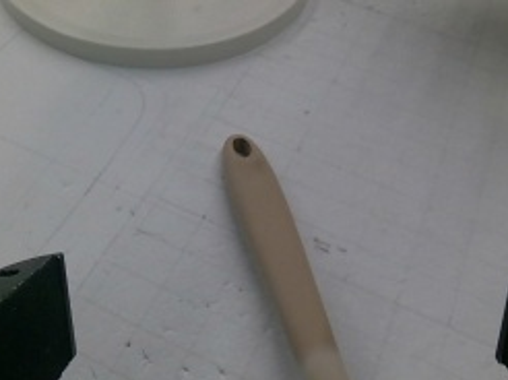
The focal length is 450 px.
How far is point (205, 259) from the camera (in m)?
0.198
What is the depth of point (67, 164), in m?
0.218
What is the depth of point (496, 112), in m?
0.257
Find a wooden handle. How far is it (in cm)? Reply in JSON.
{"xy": [263, 211], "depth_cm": 18.9}
